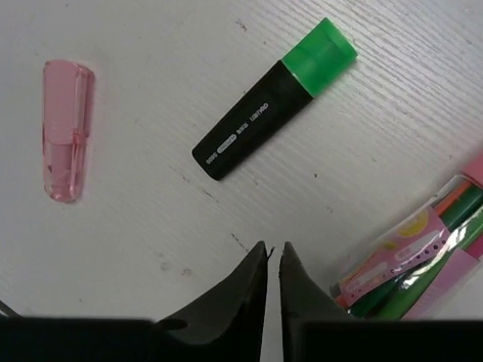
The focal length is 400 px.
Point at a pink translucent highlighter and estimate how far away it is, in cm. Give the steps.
Position in the image: (69, 82)
Opposite edges: (66, 202), (68, 61)
Span in the image = sqrt((68 - 66)^2 + (202 - 61)^2) = 141 px
True span ≈ 8.5 cm
Depth = focal length * true span / span in the image = 400 * 8.5 / 141 = 24.1 cm
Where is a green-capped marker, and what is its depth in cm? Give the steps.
Position in the image: (323, 54)
Opposite edges: (202, 167), (343, 36)
Span in the image = sqrt((343 - 202)^2 + (167 - 36)^2) = 192 px
True span ≈ 10.3 cm
Depth = focal length * true span / span in the image = 400 * 10.3 / 192 = 21.5 cm
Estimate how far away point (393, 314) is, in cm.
19.2
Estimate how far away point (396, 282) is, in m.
0.19
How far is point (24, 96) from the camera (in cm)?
25.0
